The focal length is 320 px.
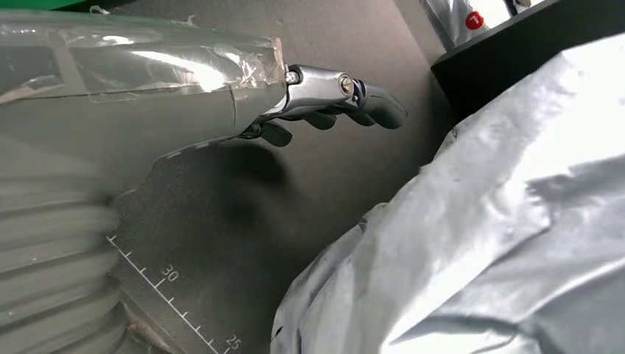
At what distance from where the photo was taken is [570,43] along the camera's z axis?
0.729ft

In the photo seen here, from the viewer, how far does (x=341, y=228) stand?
0.205 meters
